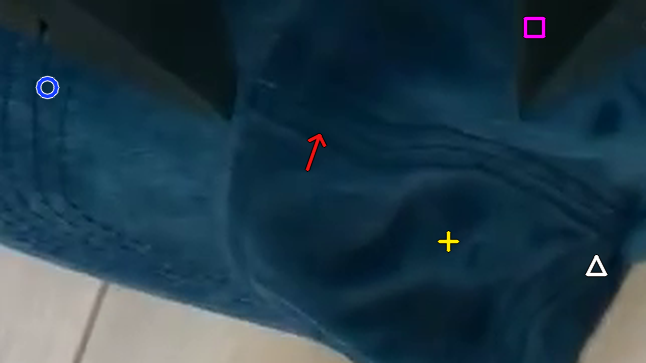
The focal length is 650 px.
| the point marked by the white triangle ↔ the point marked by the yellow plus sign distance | 6.7 centimetres. |
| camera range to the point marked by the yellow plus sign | 17.1 centimetres. |
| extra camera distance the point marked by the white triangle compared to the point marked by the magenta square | 11.2 centimetres. |
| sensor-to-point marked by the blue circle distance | 14.0 centimetres. |
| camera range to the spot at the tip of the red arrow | 14.0 centimetres. |
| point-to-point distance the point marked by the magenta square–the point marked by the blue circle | 9.7 centimetres. |
